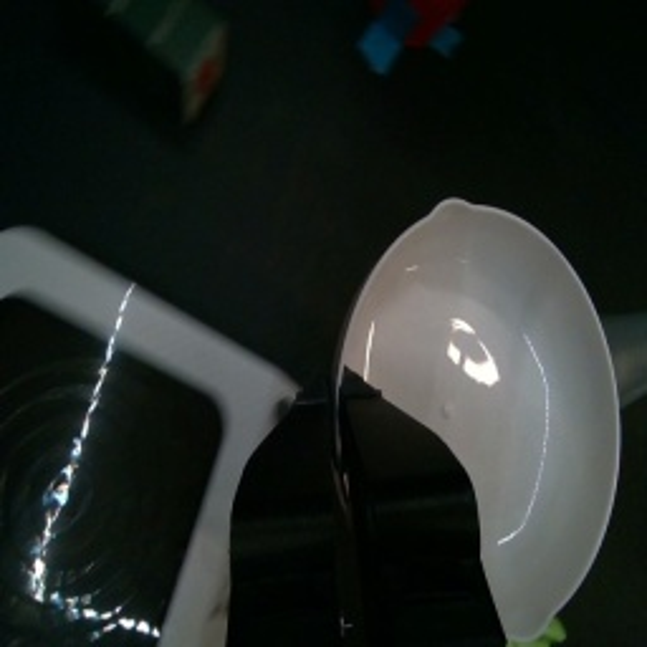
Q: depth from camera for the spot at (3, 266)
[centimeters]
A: 19.0
